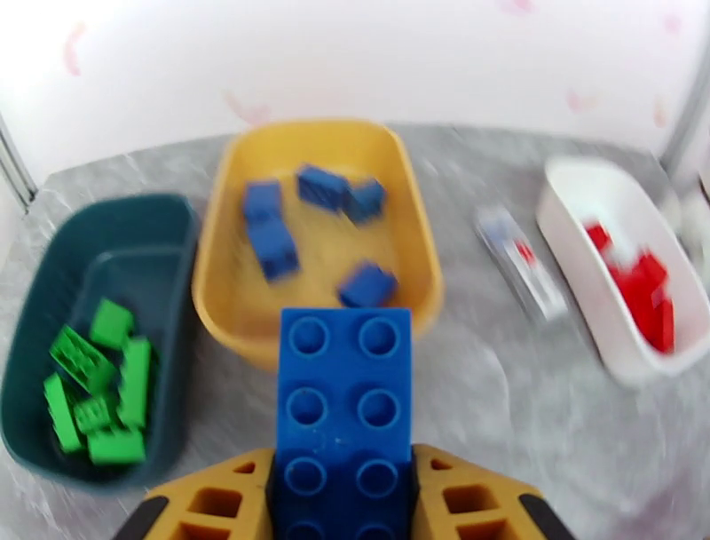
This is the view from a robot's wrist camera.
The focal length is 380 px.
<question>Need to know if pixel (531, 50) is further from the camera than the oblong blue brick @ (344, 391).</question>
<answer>yes</answer>
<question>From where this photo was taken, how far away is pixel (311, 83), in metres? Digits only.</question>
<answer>0.406</answer>
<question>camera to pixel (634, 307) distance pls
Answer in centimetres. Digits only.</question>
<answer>27.7</answer>
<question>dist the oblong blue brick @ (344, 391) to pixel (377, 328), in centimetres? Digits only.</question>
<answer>1.6</answer>
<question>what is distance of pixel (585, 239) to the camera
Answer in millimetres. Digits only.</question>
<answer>267</answer>
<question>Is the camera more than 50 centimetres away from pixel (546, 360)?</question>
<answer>no</answer>
